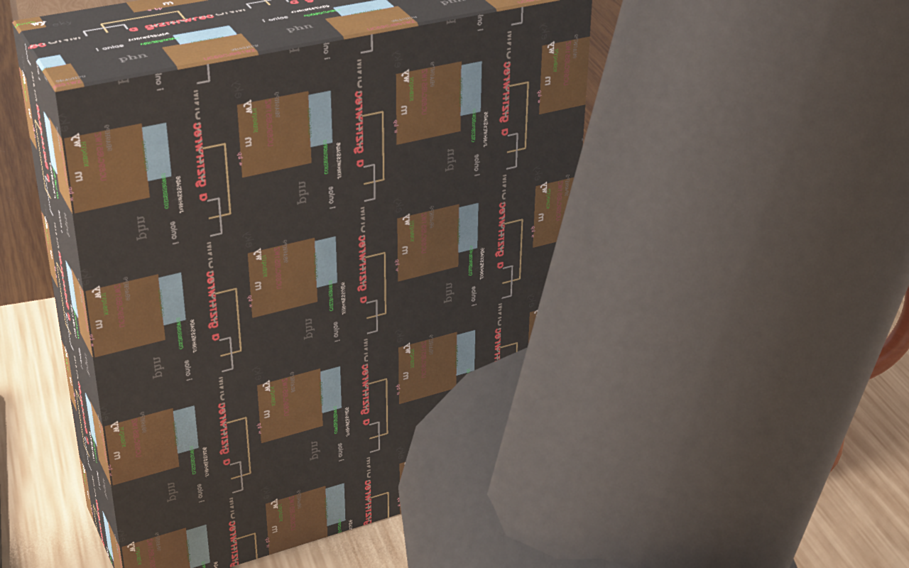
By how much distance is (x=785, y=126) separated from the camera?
295mm

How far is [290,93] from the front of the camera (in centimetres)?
47.4

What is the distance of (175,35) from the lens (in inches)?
18.56

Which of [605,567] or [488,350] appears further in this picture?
[488,350]

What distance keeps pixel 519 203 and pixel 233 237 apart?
0.346 ft

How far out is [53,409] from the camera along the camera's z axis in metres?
0.642

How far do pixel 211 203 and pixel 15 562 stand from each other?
17.5cm

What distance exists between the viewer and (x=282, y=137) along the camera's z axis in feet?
1.576

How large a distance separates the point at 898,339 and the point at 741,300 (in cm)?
33.8

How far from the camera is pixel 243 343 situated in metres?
0.514

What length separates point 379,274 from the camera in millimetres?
525

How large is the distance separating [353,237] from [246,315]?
44 millimetres

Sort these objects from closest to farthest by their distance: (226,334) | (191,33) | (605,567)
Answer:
(605,567) < (191,33) < (226,334)

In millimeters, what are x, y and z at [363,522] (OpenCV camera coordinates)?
(-35, 91, 581)

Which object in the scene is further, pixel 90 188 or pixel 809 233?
pixel 90 188

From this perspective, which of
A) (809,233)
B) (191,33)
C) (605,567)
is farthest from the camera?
(191,33)

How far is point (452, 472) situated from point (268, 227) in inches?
4.85

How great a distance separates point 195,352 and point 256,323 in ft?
0.073

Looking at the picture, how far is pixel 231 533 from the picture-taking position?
1.817 ft

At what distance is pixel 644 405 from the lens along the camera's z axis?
1.100 feet

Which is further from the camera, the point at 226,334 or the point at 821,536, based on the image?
the point at 821,536

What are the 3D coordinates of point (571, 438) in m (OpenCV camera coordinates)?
(0.027, 0.036, 0.351)

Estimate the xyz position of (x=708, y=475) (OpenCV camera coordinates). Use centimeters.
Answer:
(5.7, 4.3, 34.0)
